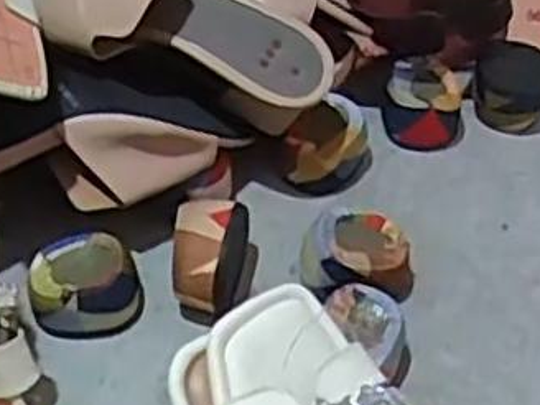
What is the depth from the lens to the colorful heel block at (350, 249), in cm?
58.6
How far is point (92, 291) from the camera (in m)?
0.549
